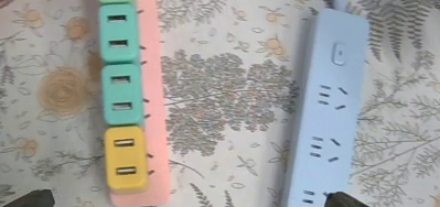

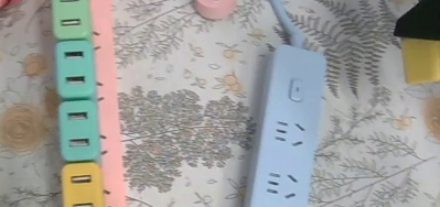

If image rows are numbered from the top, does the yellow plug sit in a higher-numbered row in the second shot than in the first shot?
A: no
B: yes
B
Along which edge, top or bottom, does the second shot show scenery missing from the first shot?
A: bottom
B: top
B
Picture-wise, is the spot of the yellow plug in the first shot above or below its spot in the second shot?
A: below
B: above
B
